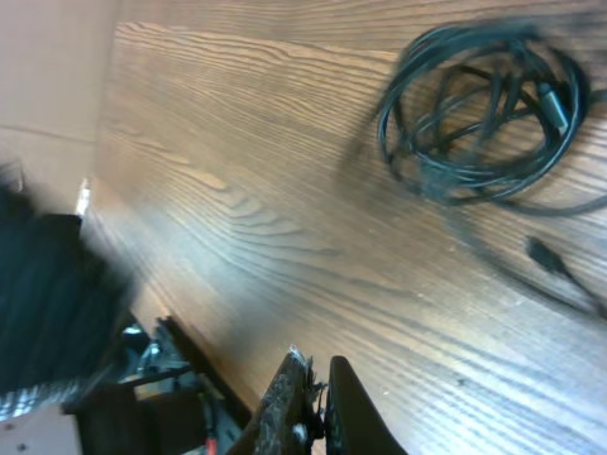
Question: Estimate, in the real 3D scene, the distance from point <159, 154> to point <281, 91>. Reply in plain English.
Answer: I'd say 26.4cm.

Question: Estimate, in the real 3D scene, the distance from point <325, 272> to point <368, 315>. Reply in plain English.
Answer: I'd say 5.7cm.

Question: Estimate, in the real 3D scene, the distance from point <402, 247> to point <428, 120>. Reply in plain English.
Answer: I'd say 9.5cm.

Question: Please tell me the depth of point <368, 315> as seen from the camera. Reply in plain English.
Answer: 32.9cm.

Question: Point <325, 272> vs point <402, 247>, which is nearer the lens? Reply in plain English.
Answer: Point <402, 247> sits closer.

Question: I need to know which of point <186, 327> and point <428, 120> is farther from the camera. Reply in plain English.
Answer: It would be point <186, 327>.

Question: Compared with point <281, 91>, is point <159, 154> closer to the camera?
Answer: no

